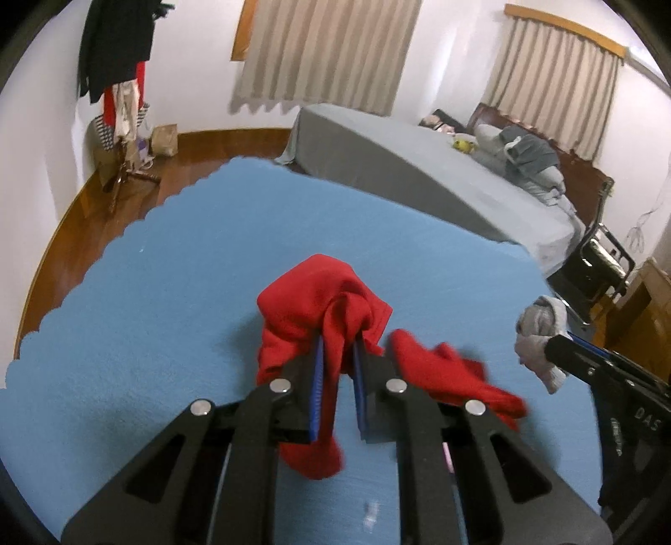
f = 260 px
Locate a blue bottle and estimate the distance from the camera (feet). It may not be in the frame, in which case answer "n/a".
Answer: n/a
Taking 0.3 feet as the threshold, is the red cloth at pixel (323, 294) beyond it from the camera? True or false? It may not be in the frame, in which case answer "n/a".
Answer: true
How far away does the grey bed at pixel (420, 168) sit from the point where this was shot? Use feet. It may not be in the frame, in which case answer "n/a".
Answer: 2.9 feet, roughly.
